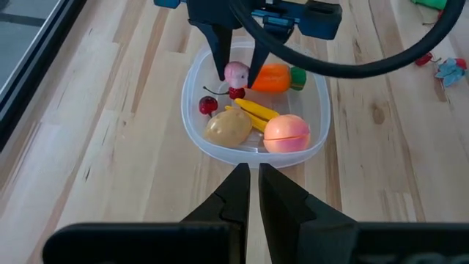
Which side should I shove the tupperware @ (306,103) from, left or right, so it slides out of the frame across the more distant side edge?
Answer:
right
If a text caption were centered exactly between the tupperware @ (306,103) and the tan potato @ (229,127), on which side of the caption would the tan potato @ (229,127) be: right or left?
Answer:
left
